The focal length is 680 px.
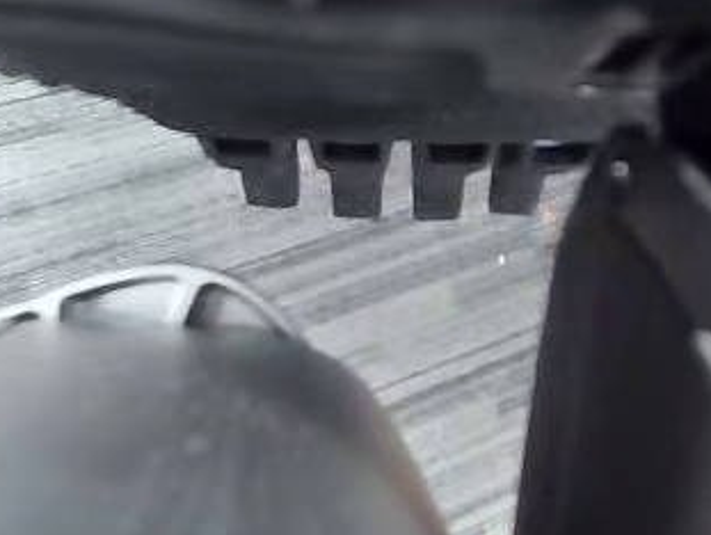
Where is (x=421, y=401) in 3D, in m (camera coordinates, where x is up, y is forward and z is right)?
(-0.128, 0.654, 0.064)

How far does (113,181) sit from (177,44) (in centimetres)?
57.8

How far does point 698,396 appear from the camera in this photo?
0.046 meters

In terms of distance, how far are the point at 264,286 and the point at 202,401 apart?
539 mm

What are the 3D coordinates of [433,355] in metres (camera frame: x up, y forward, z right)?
(-0.085, 0.657, 0.076)

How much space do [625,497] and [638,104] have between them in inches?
1.30

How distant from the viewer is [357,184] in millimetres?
141

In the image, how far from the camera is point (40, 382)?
103 mm

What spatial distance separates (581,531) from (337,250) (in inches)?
23.07

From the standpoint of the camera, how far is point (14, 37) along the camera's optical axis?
0.057 meters

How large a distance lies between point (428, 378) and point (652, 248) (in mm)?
617

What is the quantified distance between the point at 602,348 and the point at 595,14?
0.026 metres

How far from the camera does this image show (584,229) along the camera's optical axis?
0.060 m

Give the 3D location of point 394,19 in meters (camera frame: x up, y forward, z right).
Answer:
(0.018, 0.048, 0.003)

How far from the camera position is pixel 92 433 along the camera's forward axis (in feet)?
0.320

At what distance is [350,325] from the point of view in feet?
2.100

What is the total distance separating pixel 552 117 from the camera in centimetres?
6.6

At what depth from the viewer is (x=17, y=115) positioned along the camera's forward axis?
58.1 cm
